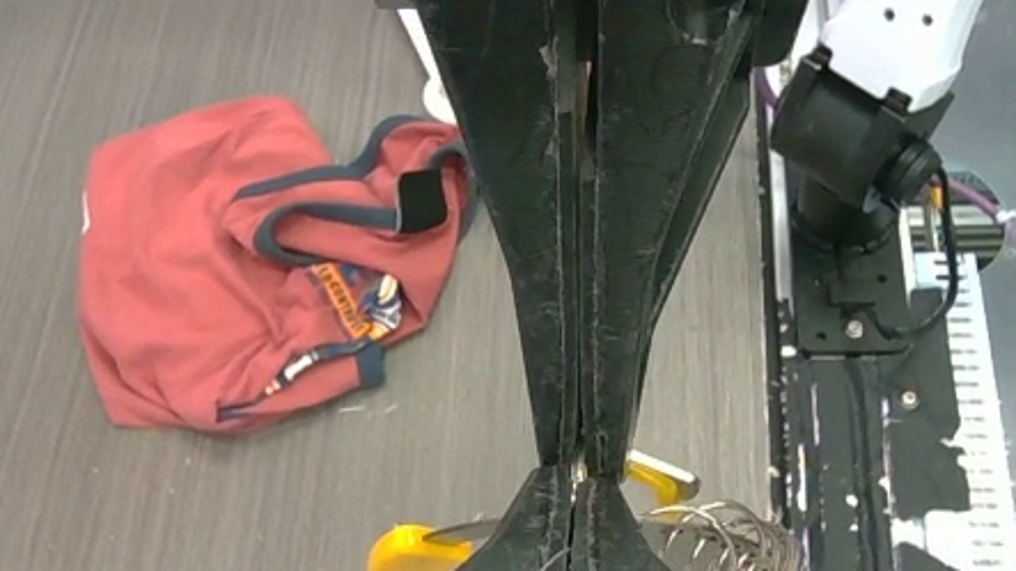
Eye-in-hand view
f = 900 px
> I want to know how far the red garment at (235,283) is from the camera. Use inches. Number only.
23.0
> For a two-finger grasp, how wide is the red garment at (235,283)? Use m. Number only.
0.259
